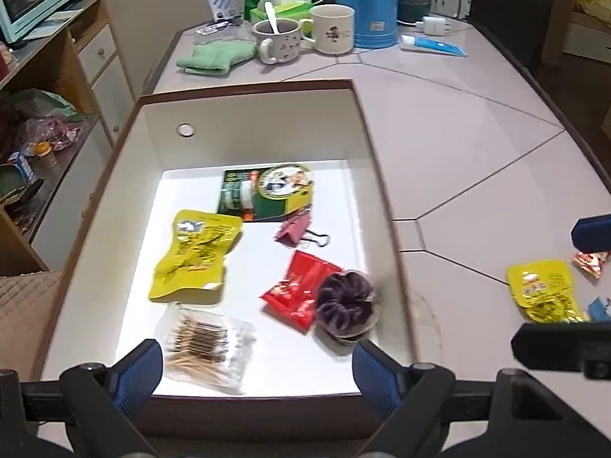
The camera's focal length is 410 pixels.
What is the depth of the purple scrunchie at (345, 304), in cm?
36.2
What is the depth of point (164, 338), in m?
0.36
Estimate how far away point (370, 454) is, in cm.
6.2
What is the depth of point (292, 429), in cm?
26.0
